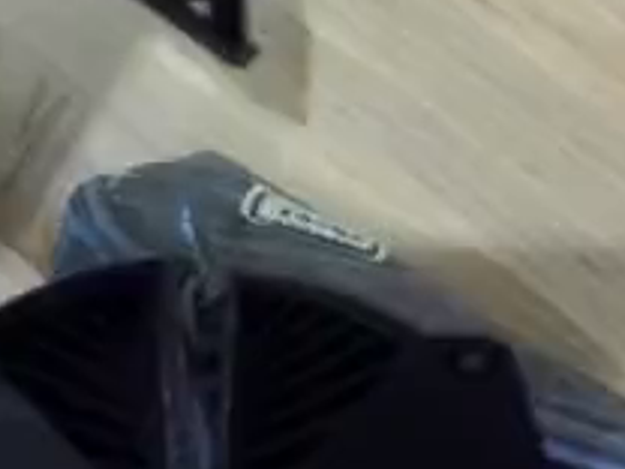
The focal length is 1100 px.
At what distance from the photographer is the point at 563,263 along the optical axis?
0.313 meters

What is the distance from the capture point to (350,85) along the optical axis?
0.318m

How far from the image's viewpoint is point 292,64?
318 millimetres

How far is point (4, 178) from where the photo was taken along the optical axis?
31.7 cm

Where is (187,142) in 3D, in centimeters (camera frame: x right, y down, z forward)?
(-3.7, -2.7, 31.7)

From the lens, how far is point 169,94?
0.318 metres

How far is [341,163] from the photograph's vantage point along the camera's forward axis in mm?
316

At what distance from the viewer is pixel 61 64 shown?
319 millimetres

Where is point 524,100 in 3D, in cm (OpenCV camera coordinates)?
(5.9, -3.8, 31.7)

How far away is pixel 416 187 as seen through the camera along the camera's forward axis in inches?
12.40

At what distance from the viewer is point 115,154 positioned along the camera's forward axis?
318 millimetres

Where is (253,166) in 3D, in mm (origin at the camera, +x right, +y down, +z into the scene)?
(-17, -20, 316)
